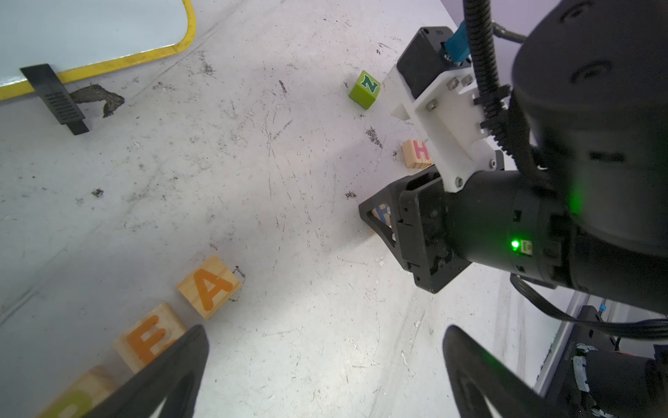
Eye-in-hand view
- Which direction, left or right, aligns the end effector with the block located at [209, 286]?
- left
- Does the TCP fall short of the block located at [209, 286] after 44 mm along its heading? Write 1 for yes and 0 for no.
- 1
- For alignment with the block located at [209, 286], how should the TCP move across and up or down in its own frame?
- 83 mm left and 32 mm down
